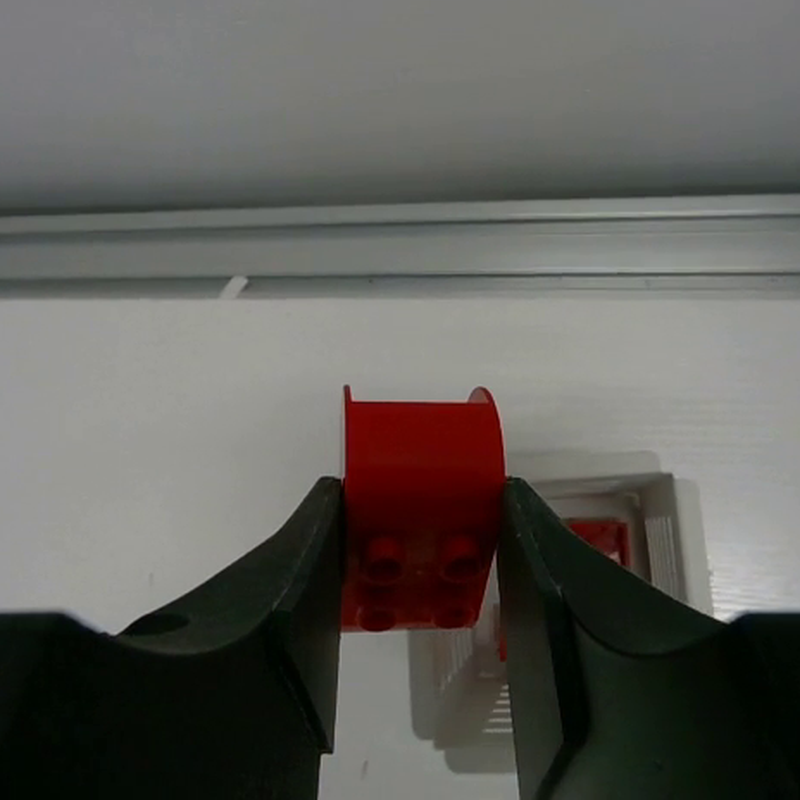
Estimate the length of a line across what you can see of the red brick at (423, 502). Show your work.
Physical size ≈ 4.9 cm
Edges: (422, 629), (425, 403)
Size in the image = √((425 − 422)² + (629 − 403)²) = 226 px
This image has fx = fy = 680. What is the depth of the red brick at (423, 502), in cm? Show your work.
Distance = focal length × physical size ÷ size in the image = 680 × 4.9 ÷ 226 = 14.7 cm
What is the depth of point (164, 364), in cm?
35.1
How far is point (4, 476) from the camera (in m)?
0.35
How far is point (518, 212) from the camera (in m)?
0.33
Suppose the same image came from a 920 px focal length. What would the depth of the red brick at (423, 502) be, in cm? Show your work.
Distance = focal length × physical size ÷ size in the image = 920 × 4.9 ÷ 226 = 19.9 cm
